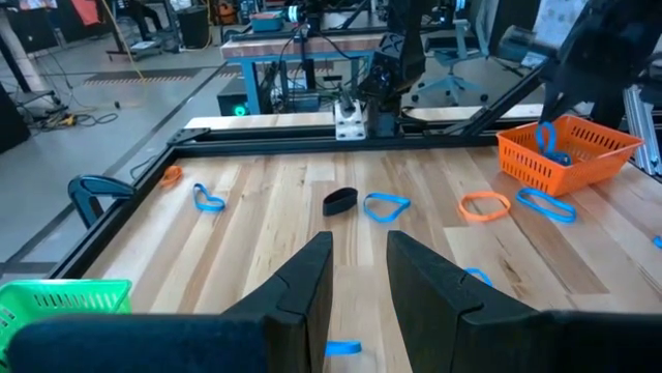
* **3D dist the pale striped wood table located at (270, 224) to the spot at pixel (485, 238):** 10.1 inches
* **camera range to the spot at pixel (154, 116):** 123.8 inches
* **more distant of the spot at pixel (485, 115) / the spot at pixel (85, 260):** the spot at pixel (485, 115)
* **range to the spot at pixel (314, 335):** 2.6 inches
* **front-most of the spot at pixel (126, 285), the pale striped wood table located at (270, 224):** the spot at pixel (126, 285)
